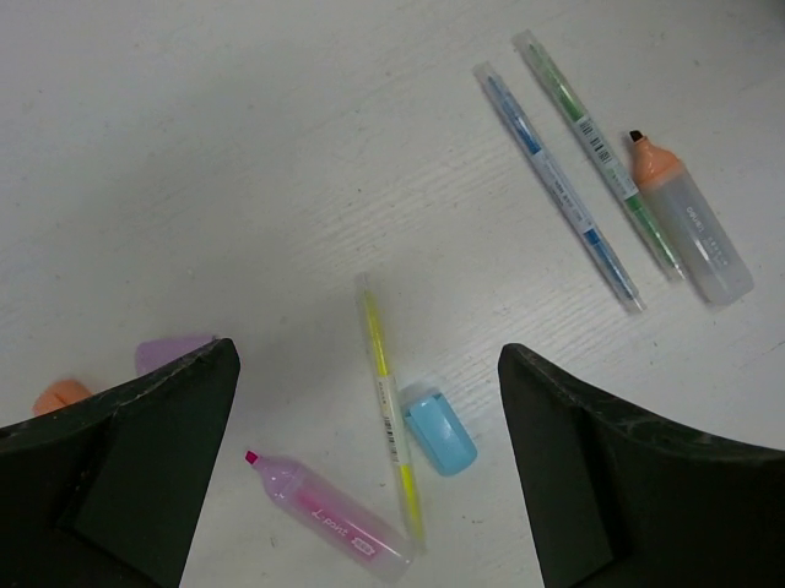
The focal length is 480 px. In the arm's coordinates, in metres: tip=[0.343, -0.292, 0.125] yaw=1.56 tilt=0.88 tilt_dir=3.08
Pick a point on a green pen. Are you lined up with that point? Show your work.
Green pen: at (552, 79)
Going straight down, the gripper lands at: (363, 329)
Error right in the image ≈ 0.099 m
Error up in the image ≈ 0.132 m
Image right, in the arm's axes = (cos(yaw), sin(yaw)) = (cos(1.56), sin(1.56)) = (0.011, 1.000)
Image up, in the arm's axes = (-sin(yaw), cos(yaw)) = (-1.000, 0.011)
Move = error right · image right + error up · image up = 0.099 · (0.011, 1.000) + 0.132 · (-1.000, 0.011) = (-0.131, 0.100) m
New position = tip + move = (0.343, -0.292) + (-0.131, 0.100) = (0.212, -0.192) m
Length of the move = √((-0.131)² + 0.100²) = 0.165 m
Lined up (within 0.02 m)? 0.165 ≥ 0.02, so no
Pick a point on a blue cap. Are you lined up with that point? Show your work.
Blue cap: at (445, 441)
Going straight down, the gripper lands at: (363, 329)
Error right in the image ≈ 0.042 m
Error up in the image ≈ -0.057 m
Image right, in the arm's axes = (cos(yaw), sin(yaw)) = (cos(1.56), sin(1.56)) = (0.011, 1.000)
Image up, in the arm's axes = (-sin(yaw), cos(yaw)) = (-1.000, 0.011)
Move = error right · image right + error up · image up = 0.042 · (0.011, 1.000) + (-0.057) · (-1.000, 0.011) = (0.057, 0.041) m
New position = tip + move = (0.343, -0.292) + (0.057, 0.041) = (0.400, -0.251) m
Length of the move = √(0.057² + 0.041²) = 0.070 m
Lined up (within 0.02 m)? 0.070 ≥ 0.02, so no
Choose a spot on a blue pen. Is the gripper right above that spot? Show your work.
Blue pen: at (513, 116)
Going straight down, the gripper lands at: (363, 329)
Error right in the image ≈ 0.078 m
Error up in the image ≈ 0.112 m
Image right, in the arm's axes = (cos(yaw), sin(yaw)) = (cos(1.56), sin(1.56)) = (0.011, 1.000)
Image up, in the arm's axes = (-sin(yaw), cos(yaw)) = (-1.000, 0.011)
Move = error right · image right + error up · image up = 0.078 · (0.011, 1.000) + 0.112 · (-1.000, 0.011) = (-0.111, 0.079) m
New position = tip + move = (0.343, -0.292) + (-0.111, 0.079) = (0.232, -0.213) m
Length of the move = √((-0.111)² + 0.079²) = 0.136 m
Lined up (within 0.02 m)? 0.136 ≥ 0.02, so no
